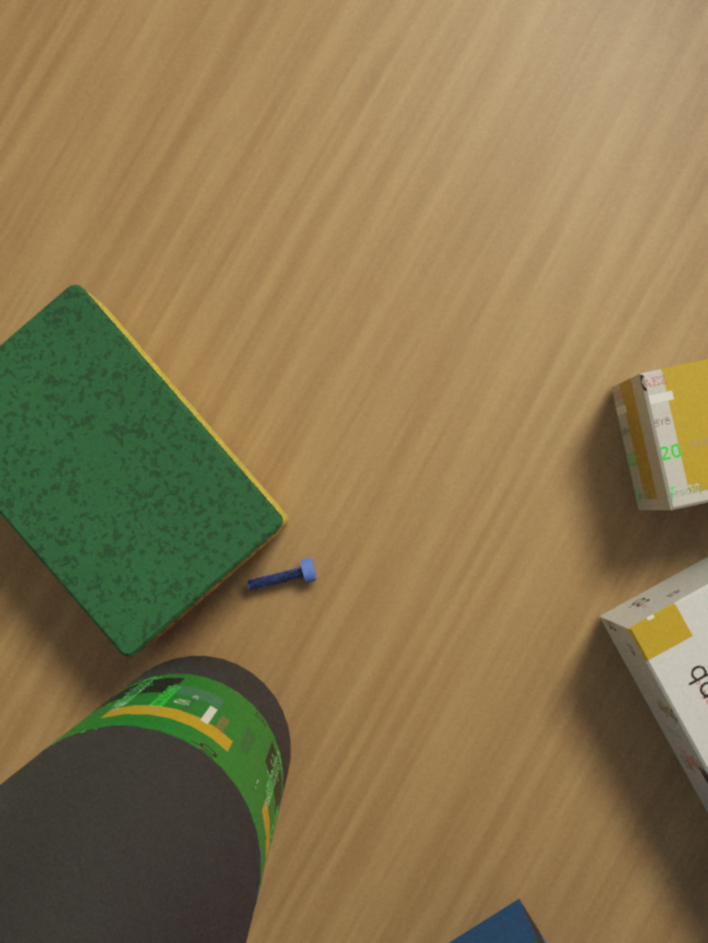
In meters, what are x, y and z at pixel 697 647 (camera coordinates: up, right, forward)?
(-0.051, 0.099, 0.315)

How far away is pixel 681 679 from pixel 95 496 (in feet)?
0.583

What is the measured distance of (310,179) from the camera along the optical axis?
0.357 meters

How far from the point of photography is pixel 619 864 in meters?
0.350

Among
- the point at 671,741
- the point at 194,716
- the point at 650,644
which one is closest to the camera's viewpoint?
the point at 194,716

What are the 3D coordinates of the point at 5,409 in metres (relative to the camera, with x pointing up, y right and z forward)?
(0.018, -0.102, 0.322)

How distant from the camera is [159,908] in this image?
0.185m

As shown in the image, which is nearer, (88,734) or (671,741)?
(88,734)

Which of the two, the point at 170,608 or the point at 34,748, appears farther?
the point at 34,748

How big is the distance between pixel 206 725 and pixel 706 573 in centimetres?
16.1

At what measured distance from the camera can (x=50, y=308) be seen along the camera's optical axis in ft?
1.060

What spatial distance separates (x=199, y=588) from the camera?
1.050 feet

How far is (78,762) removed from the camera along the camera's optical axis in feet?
0.687

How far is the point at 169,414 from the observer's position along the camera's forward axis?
0.322 meters

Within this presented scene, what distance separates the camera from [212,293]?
356 millimetres

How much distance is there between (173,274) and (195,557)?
9.7cm

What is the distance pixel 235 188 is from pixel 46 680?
0.170 metres
